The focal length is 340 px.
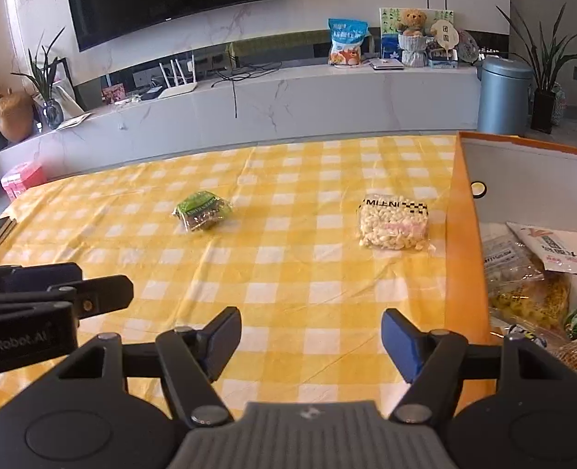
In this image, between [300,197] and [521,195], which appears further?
[300,197]

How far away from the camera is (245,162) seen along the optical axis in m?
0.587

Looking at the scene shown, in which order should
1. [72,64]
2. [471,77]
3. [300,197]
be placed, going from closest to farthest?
[300,197], [471,77], [72,64]

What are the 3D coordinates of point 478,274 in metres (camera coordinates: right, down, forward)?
(0.107, 0.023, 0.175)

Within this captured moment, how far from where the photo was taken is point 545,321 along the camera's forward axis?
0.738 ft

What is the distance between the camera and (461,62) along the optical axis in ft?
4.788

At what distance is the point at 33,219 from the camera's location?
0.570 m

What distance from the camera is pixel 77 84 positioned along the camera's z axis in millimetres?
1768

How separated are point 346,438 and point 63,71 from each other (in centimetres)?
241.0

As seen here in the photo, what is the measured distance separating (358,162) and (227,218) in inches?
8.84

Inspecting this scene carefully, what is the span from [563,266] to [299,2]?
170.7cm

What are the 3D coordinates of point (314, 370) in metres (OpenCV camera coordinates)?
(0.021, 0.112, 0.270)

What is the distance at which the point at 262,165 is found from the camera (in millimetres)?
566

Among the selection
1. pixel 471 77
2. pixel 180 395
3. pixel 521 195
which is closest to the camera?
pixel 180 395

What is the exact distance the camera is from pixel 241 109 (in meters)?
1.576

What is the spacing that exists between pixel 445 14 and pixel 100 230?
1790 mm

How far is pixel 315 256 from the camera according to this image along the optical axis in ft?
1.241

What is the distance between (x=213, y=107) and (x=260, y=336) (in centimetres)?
148.8

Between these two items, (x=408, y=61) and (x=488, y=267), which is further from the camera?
(x=408, y=61)

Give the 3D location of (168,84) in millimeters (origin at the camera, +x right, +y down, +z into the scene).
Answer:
(-664, -811, 1686)

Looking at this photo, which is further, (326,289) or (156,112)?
(156,112)

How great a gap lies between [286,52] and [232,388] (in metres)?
1.744

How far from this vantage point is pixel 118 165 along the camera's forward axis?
179.9 centimetres
